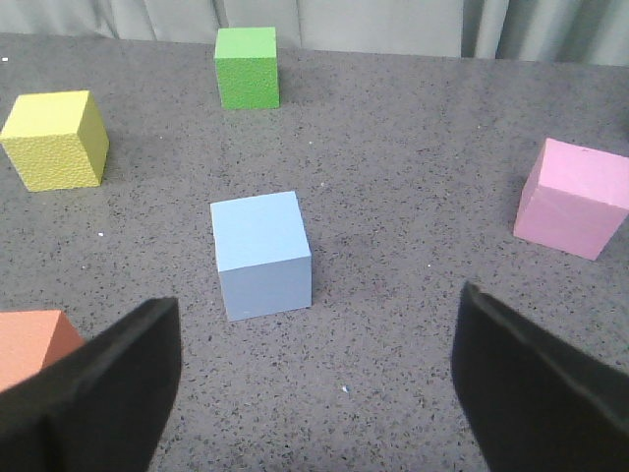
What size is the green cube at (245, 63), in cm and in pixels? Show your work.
True size ≈ 8.3 cm
Opposite edges: (244, 28), (248, 109)
Size in pixels = √((248 - 244)² + (109 - 28)²) = 81 px
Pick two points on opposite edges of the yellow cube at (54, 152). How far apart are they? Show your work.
True size ≈ 8.3 cm
Opposite edges: (50, 93), (58, 188)
Size in pixels = √((58 - 50)² + (188 - 93)²) = 95 px
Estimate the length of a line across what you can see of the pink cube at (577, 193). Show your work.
True size ≈ 8.1 cm
Opposite edges: (561, 249), (591, 149)
Size in pixels = √((591 - 561)² + (249 - 149)²) = 104 px
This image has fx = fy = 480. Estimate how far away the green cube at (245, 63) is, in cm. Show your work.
Distance from the camera = focal length · true size / size in pixels = 480 · 8.3 / 81 = 49.2 cm
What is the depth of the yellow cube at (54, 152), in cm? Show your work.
Distance from the camera = focal length · true size / size in pixels = 480 · 8.3 / 95 = 41.9 cm
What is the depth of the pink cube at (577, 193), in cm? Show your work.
Distance from the camera = focal length · true size / size in pixels = 480 · 8.1 / 104 = 37.4 cm
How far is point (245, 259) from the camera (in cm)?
30.4
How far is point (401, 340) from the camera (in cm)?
33.5
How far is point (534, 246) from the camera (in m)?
0.391
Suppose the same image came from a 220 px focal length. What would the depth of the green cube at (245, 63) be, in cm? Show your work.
Distance from the camera = focal length · true size / size in pixels = 220 · 8.3 / 81 = 22.5 cm
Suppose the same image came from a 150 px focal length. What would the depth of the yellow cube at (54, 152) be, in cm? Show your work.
Distance from the camera = focal length · true size / size in pixels = 150 · 8.3 / 95 = 13.1 cm
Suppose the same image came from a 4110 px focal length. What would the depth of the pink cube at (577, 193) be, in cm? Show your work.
Distance from the camera = focal length · true size / size in pixels = 4110 · 8.1 / 104 = 320.1 cm
